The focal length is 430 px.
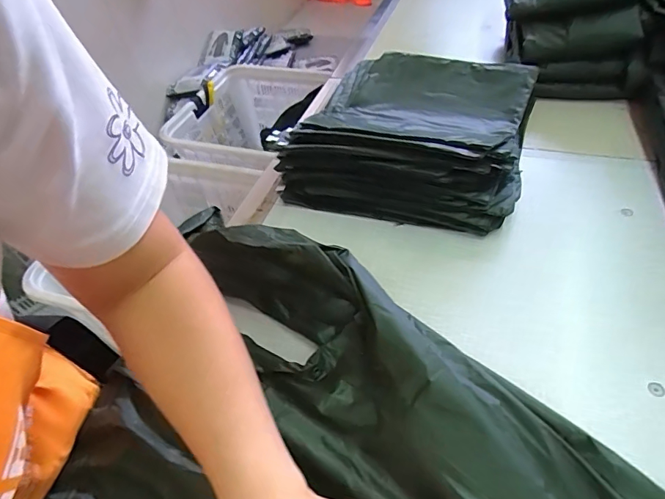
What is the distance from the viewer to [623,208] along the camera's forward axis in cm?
53.2

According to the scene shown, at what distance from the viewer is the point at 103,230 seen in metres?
0.253

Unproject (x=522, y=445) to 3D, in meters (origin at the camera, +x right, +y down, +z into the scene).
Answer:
(0.150, 0.154, 0.337)

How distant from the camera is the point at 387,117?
687mm

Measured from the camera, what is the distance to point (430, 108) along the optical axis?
2.256 feet

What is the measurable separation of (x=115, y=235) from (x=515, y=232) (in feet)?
1.450

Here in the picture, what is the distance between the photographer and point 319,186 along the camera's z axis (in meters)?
0.587

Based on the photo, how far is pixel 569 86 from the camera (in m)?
0.708

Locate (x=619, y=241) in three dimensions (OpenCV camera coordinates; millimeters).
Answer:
(341, -9, 500)

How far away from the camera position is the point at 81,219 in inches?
9.54

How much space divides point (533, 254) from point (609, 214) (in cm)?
12.3

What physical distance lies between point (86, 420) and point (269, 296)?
201mm

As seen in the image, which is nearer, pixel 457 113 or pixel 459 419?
pixel 459 419

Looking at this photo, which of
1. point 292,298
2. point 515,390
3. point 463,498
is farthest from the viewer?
point 292,298

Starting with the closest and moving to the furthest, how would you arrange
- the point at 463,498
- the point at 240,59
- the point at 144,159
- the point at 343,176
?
the point at 144,159 → the point at 463,498 → the point at 343,176 → the point at 240,59

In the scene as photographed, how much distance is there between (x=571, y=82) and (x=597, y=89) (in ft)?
0.140

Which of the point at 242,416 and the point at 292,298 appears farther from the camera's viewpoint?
the point at 292,298

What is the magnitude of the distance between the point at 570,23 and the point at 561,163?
0.886ft

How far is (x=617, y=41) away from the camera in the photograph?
67.0 centimetres

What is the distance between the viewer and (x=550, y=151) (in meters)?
0.631

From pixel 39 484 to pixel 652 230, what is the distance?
668mm

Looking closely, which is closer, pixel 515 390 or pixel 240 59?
pixel 515 390

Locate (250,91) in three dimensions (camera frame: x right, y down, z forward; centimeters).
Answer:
(-35.1, -68.0, 188.7)
